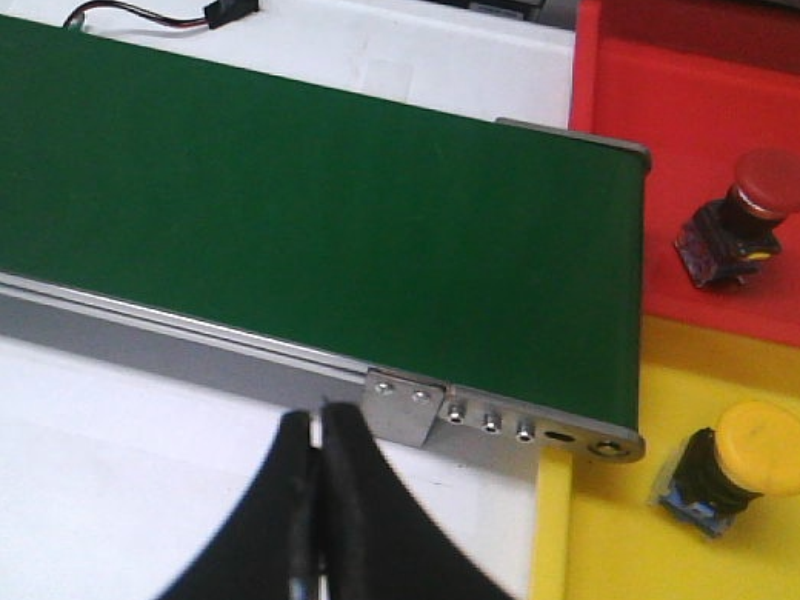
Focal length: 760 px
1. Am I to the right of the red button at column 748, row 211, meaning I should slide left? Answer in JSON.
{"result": false}
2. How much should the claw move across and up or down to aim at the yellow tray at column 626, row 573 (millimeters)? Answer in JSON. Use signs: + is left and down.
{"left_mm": -134, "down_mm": 177}
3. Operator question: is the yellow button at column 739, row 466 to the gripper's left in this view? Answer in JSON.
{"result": false}
